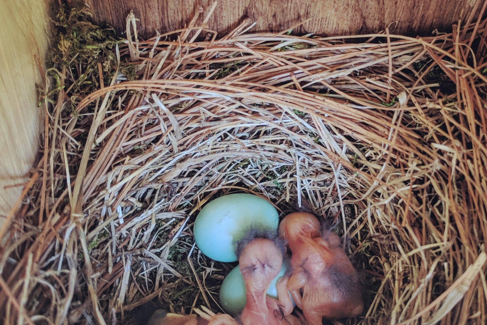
> For this image, determine the depth of point (211, 95).
17.1 cm
> At what distance from the camera does point (278, 180) appear?
18.9 cm
> how about point (371, 206), is it farther than 8.2 cm from the camera
(yes/no)
yes
> the depth at the pale blue egg at (232, 223)?
17.8 cm
> 10 cm: is point (343, 298) farther than that from the camera? (yes/no)
yes
> What distance is there between point (371, 206) and the pale blue egg at (232, 223)?
3.3 cm
